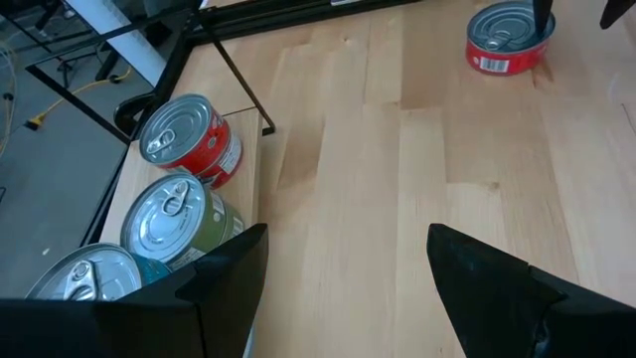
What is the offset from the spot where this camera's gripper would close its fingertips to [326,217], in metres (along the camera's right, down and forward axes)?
(-0.004, 0.019, 0.232)

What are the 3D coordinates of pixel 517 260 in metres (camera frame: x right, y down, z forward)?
(0.048, 0.019, 0.078)

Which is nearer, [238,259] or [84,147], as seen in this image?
[238,259]

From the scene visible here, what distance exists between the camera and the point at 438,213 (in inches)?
12.10

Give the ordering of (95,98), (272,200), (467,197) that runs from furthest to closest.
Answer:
(95,98) > (272,200) > (467,197)

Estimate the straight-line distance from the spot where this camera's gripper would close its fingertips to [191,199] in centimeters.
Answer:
19.9

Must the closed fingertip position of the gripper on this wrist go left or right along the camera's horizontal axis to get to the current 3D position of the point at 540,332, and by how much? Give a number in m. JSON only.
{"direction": "right", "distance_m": 0.031}

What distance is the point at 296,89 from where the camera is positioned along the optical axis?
452mm

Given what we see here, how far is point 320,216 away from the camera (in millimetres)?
344

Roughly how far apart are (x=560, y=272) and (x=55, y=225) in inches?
88.28

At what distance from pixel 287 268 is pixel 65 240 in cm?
190.0

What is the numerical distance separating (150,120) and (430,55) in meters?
0.341

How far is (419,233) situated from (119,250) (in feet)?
0.792

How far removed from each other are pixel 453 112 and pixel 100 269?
0.348m

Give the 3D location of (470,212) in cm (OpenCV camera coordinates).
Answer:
(13.9, 2.9, 29.9)

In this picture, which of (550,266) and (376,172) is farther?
(376,172)

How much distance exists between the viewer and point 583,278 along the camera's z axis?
0.814ft

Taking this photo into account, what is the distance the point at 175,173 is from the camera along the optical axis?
0.288m

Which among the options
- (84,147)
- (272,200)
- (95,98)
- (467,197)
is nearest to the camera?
(467,197)

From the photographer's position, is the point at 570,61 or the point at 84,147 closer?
the point at 570,61

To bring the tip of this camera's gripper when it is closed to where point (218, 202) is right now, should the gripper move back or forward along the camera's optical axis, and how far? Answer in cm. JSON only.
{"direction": "forward", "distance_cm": 17.0}

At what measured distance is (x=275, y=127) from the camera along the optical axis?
426 millimetres

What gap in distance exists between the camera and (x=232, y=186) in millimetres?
344

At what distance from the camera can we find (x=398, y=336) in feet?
0.878

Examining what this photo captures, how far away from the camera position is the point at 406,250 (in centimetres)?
30.0

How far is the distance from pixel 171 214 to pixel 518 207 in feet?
0.996

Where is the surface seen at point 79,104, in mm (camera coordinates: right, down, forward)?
(-292, -93, 386)
